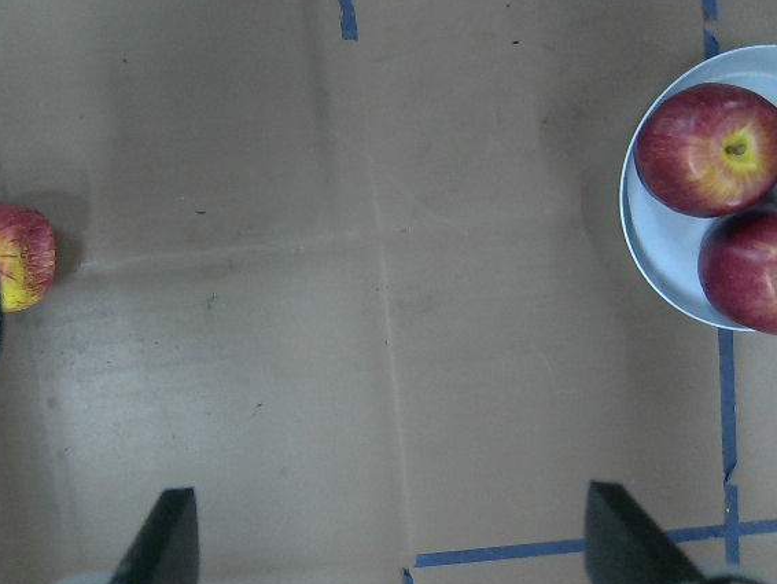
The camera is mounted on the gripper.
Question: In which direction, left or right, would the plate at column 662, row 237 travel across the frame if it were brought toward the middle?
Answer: left

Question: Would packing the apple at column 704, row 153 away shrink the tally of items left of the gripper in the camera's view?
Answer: no

